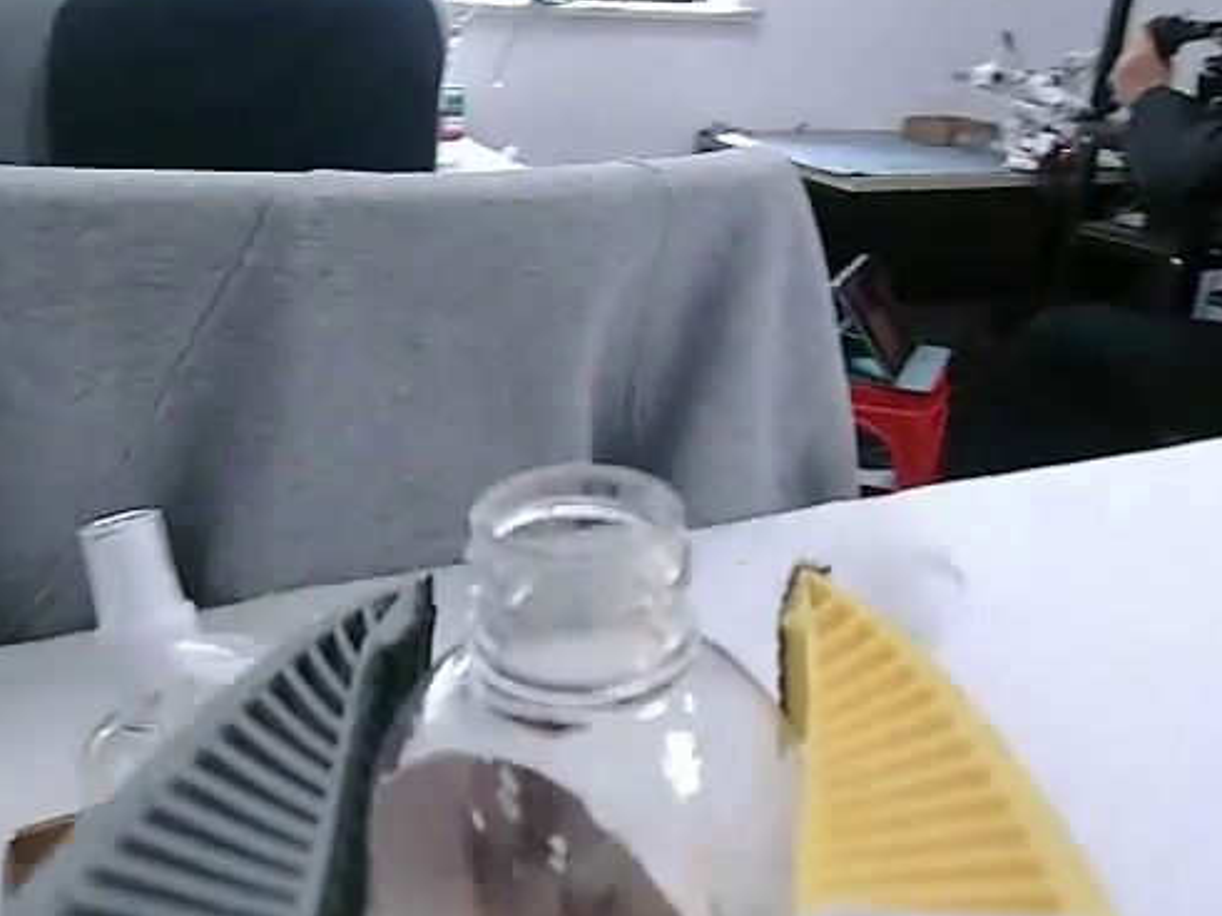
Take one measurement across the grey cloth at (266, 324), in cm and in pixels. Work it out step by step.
Real span ≈ 18.9 cm
Edge pixels: (242, 176), (309, 583)
Span in pixels = √((309 - 242)² + (583 - 176)²) = 412 px
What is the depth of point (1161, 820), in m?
0.383
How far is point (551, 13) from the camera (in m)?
2.263
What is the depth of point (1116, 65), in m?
1.807
